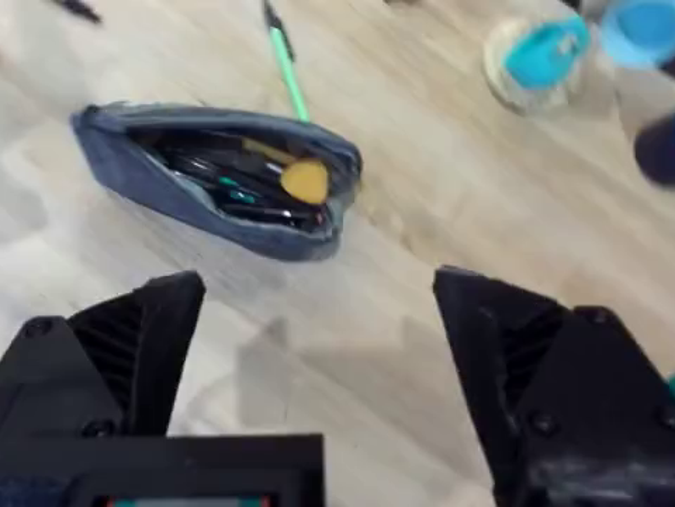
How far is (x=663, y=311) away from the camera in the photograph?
0.498 m

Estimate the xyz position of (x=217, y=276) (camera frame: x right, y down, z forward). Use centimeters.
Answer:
(-10.6, 2.0, 44.9)

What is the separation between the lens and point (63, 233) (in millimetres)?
438

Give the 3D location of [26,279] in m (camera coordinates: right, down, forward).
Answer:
(-0.266, 0.022, 0.428)

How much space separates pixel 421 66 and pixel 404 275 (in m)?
0.206

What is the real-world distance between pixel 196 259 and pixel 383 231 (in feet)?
0.559

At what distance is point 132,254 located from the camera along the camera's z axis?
443 mm

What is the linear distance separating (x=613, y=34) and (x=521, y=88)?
99 millimetres

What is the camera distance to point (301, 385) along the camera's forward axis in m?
0.445

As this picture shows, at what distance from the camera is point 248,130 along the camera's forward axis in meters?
0.408

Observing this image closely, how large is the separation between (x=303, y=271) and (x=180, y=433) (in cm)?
17.0

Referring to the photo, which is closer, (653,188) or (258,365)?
(258,365)

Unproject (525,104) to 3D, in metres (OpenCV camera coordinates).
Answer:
(0.181, -0.144, 0.503)

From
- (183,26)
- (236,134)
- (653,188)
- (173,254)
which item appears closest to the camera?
(236,134)

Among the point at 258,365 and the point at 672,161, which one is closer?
the point at 258,365

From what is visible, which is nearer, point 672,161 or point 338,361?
point 338,361

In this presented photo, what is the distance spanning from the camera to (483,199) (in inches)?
19.38

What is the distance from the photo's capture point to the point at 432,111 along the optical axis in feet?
1.637

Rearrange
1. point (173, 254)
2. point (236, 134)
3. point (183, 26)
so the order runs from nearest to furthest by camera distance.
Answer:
1. point (236, 134)
2. point (173, 254)
3. point (183, 26)

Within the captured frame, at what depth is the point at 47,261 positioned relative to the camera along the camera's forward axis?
0.433m

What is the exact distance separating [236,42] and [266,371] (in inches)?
12.07

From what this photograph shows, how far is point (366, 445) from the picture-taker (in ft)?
1.459

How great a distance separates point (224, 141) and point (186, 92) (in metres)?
0.086
